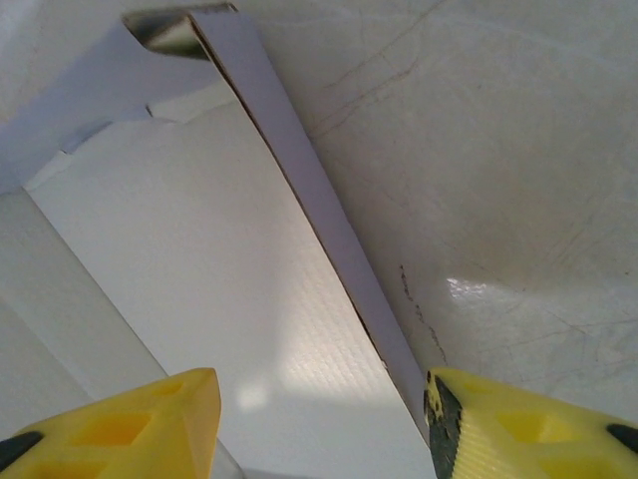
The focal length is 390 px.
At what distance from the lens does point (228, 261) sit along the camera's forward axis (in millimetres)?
135

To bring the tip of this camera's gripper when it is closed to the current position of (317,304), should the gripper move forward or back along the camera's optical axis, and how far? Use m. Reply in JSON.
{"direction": "forward", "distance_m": 0.036}

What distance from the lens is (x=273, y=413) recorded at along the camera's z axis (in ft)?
0.577

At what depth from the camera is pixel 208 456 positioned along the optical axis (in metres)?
0.085

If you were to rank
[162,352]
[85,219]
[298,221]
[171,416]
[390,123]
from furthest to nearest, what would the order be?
[162,352] > [85,219] > [298,221] > [390,123] > [171,416]

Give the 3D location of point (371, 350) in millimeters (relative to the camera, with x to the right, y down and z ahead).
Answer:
(19, 37, 131)

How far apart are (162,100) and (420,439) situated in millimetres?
144

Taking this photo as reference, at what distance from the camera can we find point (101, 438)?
7.0cm

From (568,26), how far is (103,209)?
149 millimetres

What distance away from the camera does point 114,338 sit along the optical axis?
0.597 ft

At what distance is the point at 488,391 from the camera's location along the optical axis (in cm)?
7.6

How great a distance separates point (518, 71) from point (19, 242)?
0.611 ft

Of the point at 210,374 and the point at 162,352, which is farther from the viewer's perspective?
the point at 162,352

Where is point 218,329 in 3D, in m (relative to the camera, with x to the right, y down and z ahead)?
(-0.039, 0.036, 0.158)

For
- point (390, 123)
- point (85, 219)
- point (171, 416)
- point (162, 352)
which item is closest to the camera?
point (171, 416)

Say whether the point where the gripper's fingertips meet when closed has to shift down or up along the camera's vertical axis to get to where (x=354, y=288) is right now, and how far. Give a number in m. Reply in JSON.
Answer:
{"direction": "up", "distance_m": 0.022}

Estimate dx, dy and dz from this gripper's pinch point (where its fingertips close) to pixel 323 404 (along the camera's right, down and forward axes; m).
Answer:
(0.002, 0.031, 0.064)

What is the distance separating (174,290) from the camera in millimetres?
155

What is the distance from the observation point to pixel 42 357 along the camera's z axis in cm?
17.0

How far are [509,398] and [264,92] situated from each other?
8.1cm

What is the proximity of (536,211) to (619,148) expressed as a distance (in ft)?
0.062

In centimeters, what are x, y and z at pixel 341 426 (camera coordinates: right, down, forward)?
(1.1, 7.6, 16.0)

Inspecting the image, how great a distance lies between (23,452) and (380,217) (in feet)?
0.278

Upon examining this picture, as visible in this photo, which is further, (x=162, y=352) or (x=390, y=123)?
(x=162, y=352)

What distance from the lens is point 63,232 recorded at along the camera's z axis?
165mm

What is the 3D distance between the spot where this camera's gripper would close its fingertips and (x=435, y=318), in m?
0.041

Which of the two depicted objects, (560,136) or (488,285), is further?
(488,285)
